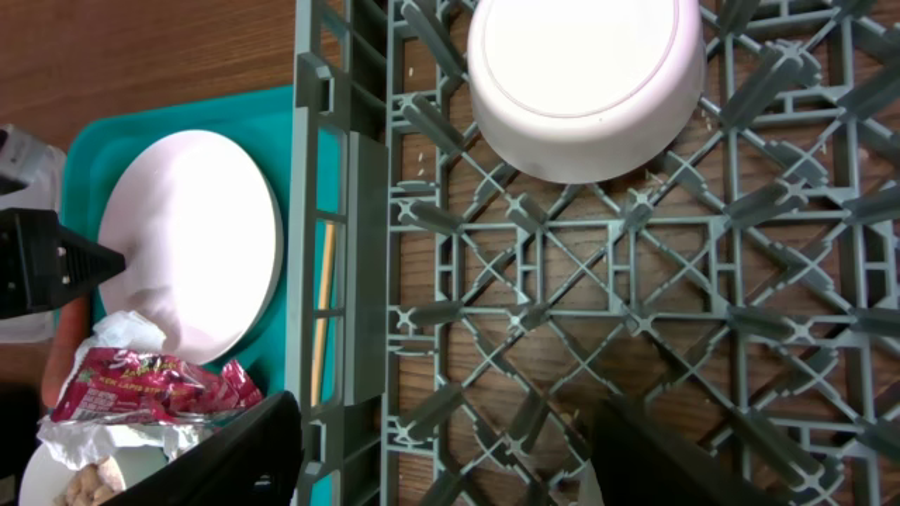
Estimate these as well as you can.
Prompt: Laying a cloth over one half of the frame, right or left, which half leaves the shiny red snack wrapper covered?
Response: left

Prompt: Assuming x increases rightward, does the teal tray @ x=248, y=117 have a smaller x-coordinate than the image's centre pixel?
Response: yes

